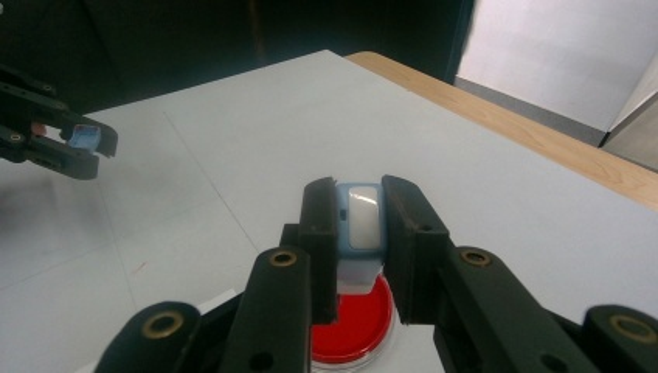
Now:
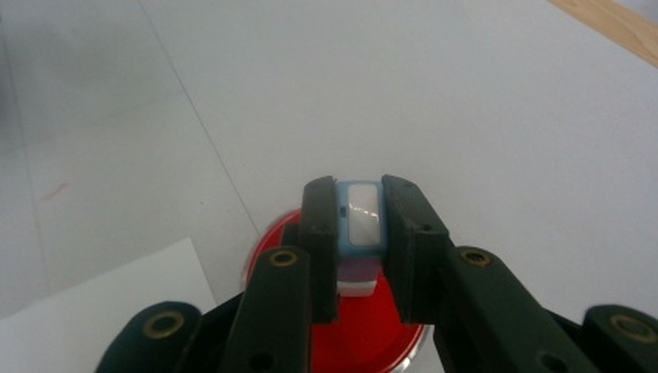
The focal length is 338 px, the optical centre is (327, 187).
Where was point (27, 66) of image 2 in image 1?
[113, 190]
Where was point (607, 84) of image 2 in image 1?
[505, 165]
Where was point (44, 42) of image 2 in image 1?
[122, 174]
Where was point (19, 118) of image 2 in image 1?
[110, 224]
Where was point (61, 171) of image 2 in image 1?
[141, 255]
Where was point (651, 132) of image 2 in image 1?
[535, 193]
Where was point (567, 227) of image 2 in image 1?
hidden
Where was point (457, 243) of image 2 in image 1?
hidden
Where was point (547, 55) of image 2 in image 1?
[463, 150]
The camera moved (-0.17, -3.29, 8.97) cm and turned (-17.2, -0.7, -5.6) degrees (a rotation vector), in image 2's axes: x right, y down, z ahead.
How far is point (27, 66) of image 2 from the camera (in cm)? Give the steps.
Match in image 1: (113, 190)
Lens distortion: small
With the camera's turn undone = (113, 190) rotated by (17.2, 0.7, 5.6) degrees = (113, 64)
Shift in x = 113 - 27 = 86 px
Pixels from centre = 113 - 327 = -214 px
Depth = (focal length * move right - pixels from centre * move ahead) / shift = (338 * (-0.17) - (-214) * 8.97) / 86 = (-57.46 - (-1919.58)) / 86 = 1862.12 / 86 = 21.7 cm
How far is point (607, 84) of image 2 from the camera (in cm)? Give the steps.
Match in image 1: (505, 165)
Lens distortion: small
With the camera's turn undone = (505, 165) rotated by (17.2, 0.7, 5.6) degrees = (528, 77)
Shift in x = 528 - 607 = -79 px
Pixels from centre = 528 - 327 = 201 px
Depth = (focal length * move right - pixels from centre * move ahead) / shift = (338 * (-0.17) - 201 * 8.97) / (-79) = (-57.46 - 1802.97) / (-79) = -1860.43 / (-79) = 23.5 cm
